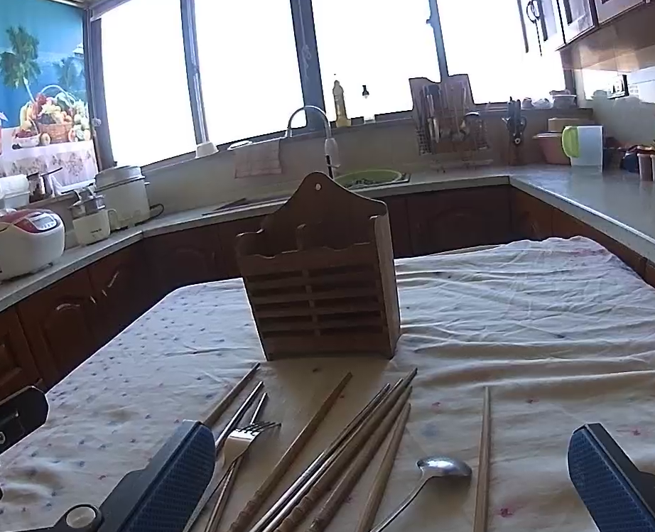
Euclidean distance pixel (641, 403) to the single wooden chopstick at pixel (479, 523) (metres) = 0.17
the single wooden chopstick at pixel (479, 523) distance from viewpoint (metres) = 0.20
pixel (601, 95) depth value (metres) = 1.54
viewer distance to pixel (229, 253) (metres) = 1.62
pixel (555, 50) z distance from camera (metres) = 1.33
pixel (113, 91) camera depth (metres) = 2.30
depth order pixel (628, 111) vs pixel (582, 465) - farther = pixel (628, 111)
